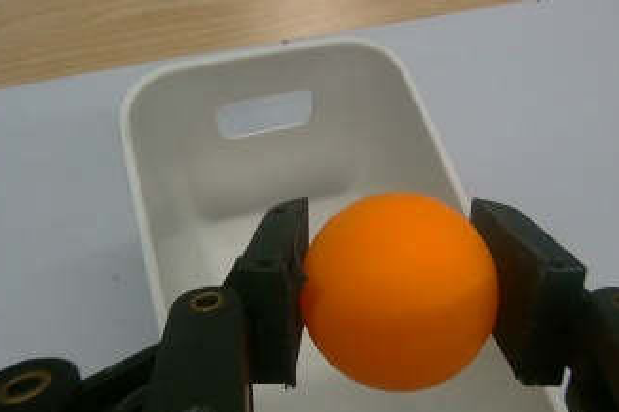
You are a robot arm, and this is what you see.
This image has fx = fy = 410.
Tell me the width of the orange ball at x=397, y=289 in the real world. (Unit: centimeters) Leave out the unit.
4.2
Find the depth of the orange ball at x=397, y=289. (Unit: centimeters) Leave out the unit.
8.1
